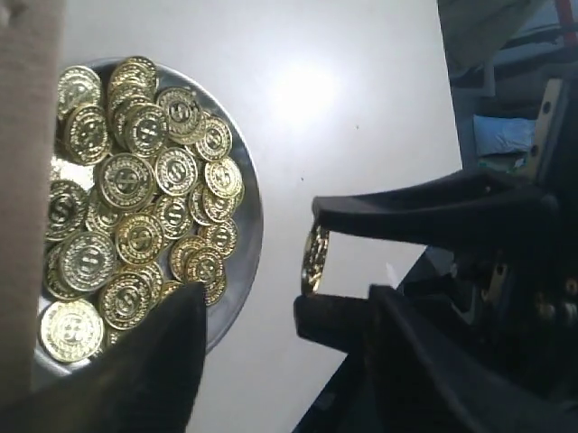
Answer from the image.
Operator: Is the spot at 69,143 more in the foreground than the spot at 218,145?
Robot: yes
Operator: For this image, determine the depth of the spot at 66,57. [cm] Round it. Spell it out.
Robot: twenty-six centimetres
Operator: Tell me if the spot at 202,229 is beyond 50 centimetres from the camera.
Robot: no
